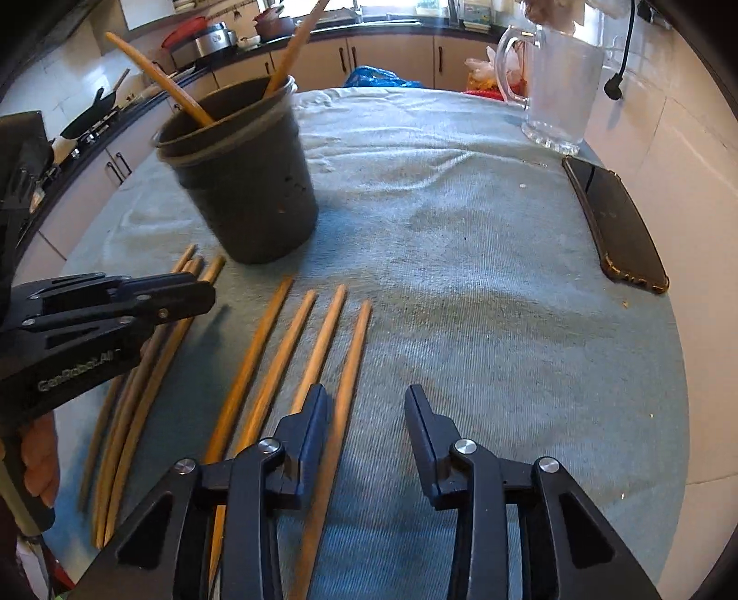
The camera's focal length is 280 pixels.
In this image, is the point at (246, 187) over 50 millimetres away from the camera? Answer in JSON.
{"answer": true}

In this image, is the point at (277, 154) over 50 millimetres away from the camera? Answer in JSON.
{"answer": true}

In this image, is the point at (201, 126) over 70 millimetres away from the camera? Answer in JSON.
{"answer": true}

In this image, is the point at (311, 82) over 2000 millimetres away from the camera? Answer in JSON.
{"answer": false}

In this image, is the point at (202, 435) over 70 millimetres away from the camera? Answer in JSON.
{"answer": true}

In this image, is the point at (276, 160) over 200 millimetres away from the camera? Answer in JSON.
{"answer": false}

